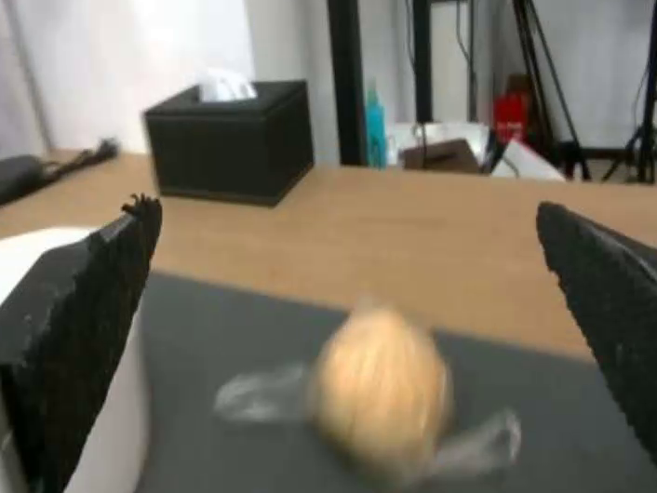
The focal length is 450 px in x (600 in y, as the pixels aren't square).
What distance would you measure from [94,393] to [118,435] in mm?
188

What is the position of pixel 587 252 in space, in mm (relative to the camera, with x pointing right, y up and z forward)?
(59, -1, 105)

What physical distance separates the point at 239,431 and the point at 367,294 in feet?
0.502

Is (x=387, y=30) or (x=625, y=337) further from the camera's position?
(x=387, y=30)

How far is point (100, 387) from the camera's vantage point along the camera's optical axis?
0.094 m

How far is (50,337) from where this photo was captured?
0.256 ft

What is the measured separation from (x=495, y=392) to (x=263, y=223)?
0.317m

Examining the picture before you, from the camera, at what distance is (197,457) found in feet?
0.989

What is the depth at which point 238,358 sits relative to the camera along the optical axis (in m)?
0.368

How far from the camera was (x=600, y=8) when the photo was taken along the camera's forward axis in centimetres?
233.0

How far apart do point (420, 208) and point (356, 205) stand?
2.97 inches

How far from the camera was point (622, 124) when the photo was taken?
2.479 metres

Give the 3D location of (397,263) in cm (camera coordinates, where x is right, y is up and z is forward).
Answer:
(6.7, -1.2, 44.6)

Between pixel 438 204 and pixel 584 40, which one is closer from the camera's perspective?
pixel 438 204

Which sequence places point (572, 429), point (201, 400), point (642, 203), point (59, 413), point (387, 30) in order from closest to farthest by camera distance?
point (59, 413) → point (572, 429) → point (201, 400) → point (642, 203) → point (387, 30)

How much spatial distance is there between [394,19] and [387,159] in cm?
45.9

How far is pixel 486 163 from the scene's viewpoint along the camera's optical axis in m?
1.073

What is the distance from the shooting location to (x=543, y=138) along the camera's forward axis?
2371 millimetres

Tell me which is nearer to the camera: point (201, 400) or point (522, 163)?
point (201, 400)

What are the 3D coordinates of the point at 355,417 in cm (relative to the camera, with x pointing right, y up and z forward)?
(1.5, -7.2, 26.3)

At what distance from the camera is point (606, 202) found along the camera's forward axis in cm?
48.3

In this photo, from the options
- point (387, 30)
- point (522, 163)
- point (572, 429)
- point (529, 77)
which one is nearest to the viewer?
point (572, 429)
